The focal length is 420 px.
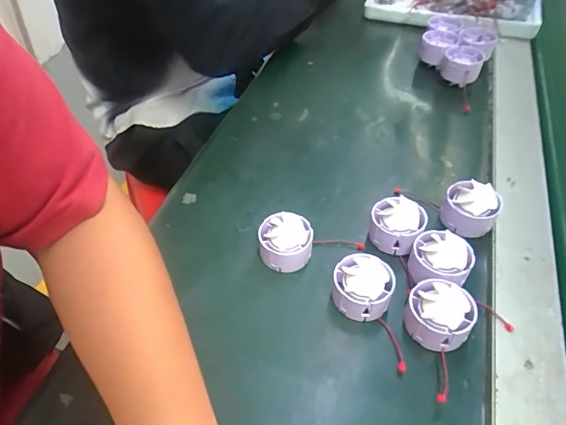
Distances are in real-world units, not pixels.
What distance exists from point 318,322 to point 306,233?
76 mm

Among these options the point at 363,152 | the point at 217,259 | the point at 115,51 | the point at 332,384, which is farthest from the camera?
the point at 115,51

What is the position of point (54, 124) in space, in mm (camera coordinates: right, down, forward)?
(-152, -58, 271)

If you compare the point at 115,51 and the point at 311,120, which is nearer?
the point at 311,120

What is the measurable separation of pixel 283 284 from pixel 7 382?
276 mm

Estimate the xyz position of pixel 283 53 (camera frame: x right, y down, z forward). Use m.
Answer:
(0.000, -0.242, 0.641)

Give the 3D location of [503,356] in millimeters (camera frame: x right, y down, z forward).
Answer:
(158, 104, 313)

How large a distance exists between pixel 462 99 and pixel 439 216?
0.760ft

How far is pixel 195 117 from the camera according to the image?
0.660 meters

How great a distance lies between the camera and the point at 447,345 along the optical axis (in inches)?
12.27

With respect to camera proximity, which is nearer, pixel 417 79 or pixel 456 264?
pixel 456 264

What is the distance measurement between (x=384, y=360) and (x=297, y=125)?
286 mm

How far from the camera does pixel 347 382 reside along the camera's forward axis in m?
0.304

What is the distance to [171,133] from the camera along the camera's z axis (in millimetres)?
649

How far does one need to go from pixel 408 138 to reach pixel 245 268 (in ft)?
0.828

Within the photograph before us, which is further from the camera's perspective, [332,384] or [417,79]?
[417,79]

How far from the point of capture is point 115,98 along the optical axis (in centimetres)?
65.9

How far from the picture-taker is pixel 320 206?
1.389 feet

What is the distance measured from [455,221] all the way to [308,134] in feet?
0.615

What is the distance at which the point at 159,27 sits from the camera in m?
0.530

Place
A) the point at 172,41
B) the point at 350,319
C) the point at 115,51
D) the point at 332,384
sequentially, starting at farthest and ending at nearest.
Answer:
the point at 115,51 → the point at 172,41 → the point at 350,319 → the point at 332,384

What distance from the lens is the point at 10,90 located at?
236mm

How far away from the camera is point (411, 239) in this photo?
0.365 metres
